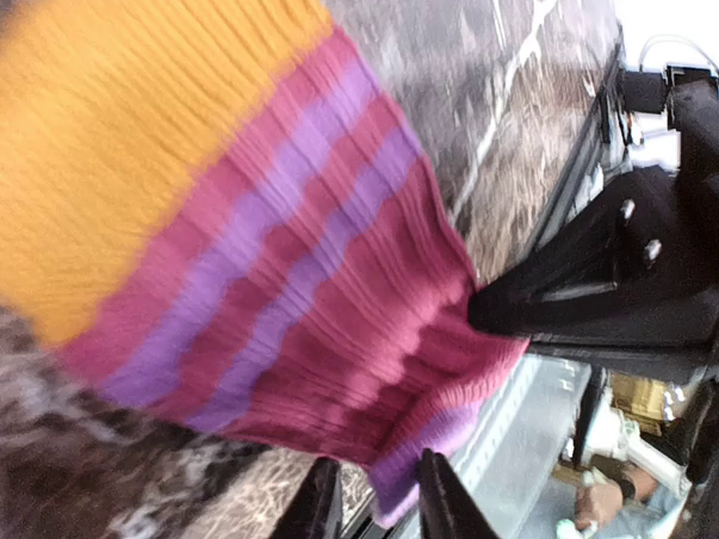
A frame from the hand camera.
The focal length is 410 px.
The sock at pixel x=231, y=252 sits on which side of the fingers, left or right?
Relative to my fingers, the sock at pixel x=231, y=252 is on my left.

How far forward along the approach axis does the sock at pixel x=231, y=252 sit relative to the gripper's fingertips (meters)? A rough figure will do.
The forward distance from the fingertips along the approach axis to the sock at pixel x=231, y=252 is 0.01 m.

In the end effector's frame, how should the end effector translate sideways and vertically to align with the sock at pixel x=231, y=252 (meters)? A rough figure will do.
To center the sock at pixel x=231, y=252 on the tool axis, the gripper moves 0.03 m to the left and 0.05 m up.

